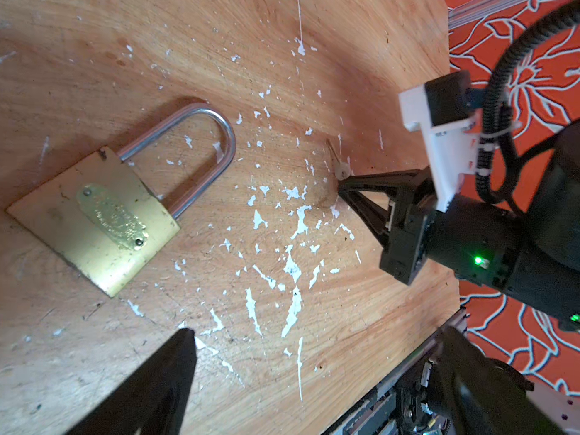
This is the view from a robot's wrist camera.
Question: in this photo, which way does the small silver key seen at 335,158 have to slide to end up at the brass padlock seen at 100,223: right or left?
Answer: left

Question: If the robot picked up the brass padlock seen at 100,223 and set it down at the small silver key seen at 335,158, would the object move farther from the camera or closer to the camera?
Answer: farther

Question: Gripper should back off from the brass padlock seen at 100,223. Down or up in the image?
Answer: down

